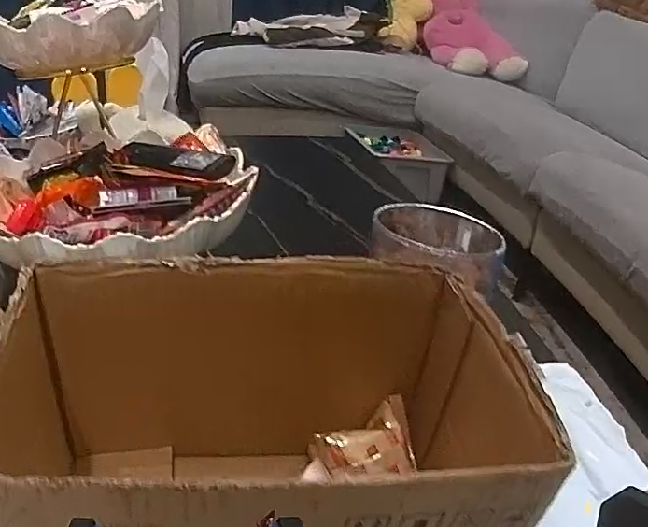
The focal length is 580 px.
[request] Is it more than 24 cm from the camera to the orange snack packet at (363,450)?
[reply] Yes
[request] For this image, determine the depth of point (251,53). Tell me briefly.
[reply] Close to 189.2 cm.
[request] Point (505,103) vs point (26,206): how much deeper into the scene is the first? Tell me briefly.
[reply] About 130.1 cm.
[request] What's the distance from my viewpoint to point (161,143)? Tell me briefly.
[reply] Estimated at 62.0 cm.
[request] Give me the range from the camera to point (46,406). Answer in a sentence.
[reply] It's 27.6 cm away.
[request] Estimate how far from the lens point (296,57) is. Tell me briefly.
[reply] 188.5 cm from the camera.
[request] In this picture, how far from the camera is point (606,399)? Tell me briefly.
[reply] Roughly 114.8 cm.
